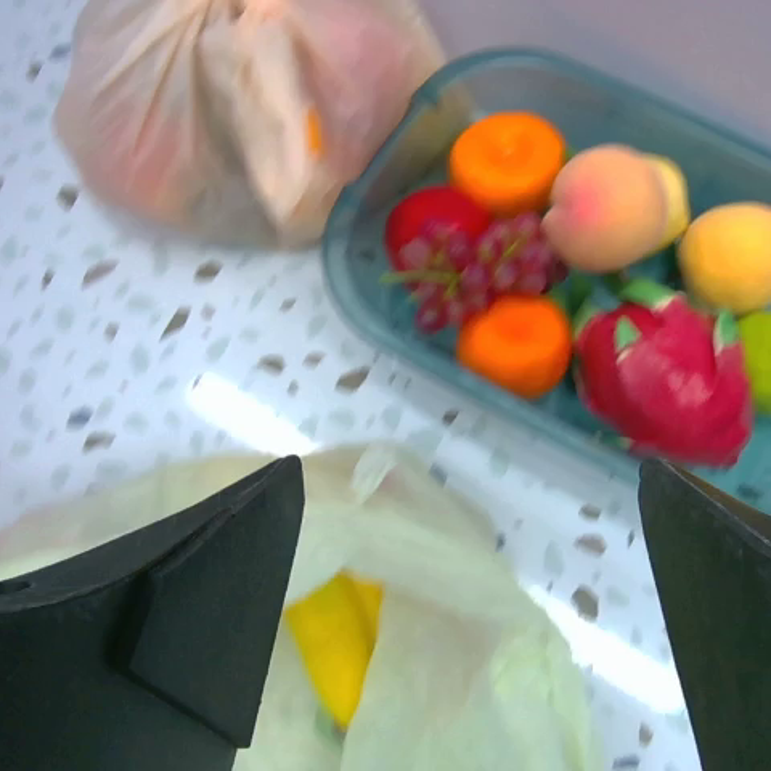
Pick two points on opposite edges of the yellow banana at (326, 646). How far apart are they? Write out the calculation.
Physical size ≈ 4.2 cm
Opposite edges: (292, 637), (369, 658)
Size in the image = √((369 − 292)² + (658 − 637)²) = 80 px
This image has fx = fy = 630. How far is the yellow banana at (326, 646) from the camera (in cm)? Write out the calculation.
Distance = focal length × physical size ÷ size in the image = 630 × 4.2 ÷ 80 = 33.1 cm
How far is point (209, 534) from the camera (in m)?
0.096
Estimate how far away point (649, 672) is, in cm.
39.6
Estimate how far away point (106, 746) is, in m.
0.073
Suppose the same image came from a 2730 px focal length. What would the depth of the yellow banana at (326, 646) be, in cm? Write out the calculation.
Distance = focal length × physical size ÷ size in the image = 2730 × 4.2 ÷ 80 = 143.3 cm
